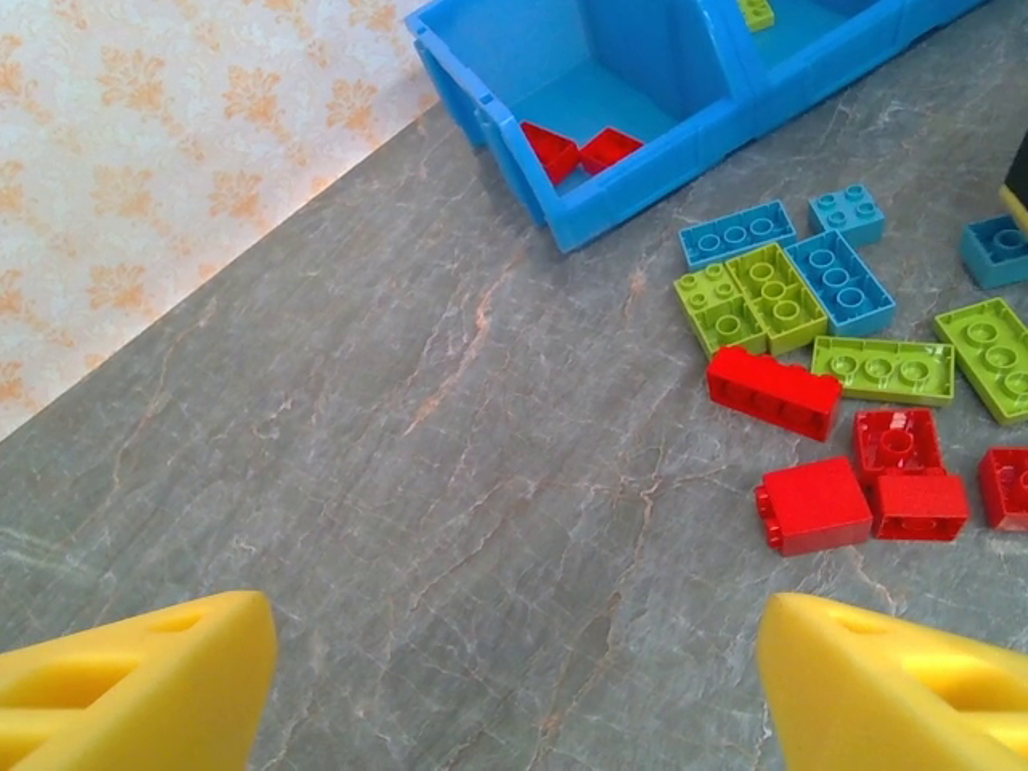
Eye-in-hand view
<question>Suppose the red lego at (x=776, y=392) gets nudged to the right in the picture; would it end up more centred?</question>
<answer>no</answer>
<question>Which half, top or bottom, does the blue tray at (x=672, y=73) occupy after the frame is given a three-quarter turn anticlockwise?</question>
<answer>bottom</answer>
